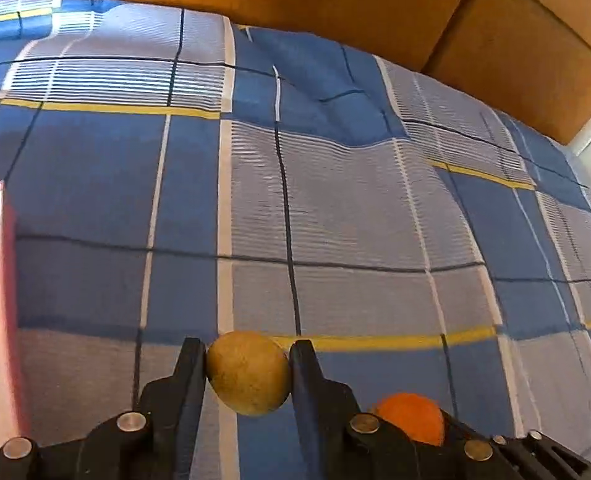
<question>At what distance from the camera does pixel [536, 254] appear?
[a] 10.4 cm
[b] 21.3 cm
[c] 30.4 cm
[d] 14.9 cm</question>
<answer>[c]</answer>
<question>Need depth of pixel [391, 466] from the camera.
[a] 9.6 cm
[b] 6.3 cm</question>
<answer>[b]</answer>
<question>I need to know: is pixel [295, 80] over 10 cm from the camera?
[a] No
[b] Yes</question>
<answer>[b]</answer>
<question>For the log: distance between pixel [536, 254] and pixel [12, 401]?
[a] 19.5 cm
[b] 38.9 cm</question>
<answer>[b]</answer>
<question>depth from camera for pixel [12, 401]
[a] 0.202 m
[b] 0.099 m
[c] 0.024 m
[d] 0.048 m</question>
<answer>[b]</answer>
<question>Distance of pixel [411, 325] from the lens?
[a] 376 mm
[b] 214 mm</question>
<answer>[b]</answer>
